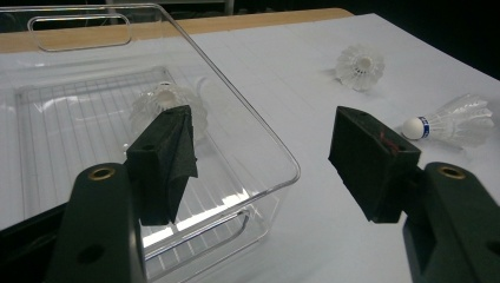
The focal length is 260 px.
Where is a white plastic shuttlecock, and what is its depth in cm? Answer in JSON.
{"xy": [459, 125], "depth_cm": 28.5}
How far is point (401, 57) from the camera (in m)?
0.482
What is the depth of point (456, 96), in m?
0.408
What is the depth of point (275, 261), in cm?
18.3
